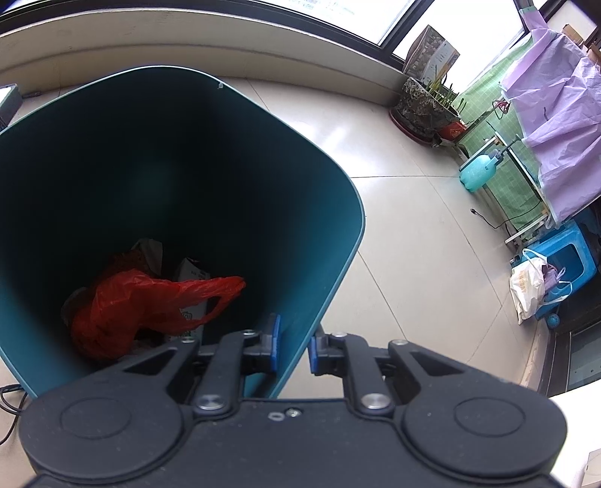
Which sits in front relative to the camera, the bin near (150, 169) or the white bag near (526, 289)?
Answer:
the bin
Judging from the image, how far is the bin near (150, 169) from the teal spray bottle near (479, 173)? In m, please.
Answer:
1.289 metres
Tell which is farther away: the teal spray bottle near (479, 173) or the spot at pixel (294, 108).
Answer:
the teal spray bottle near (479, 173)
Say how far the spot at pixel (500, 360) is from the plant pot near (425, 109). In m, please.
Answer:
0.976 metres
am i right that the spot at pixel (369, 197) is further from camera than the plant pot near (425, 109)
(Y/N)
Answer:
N
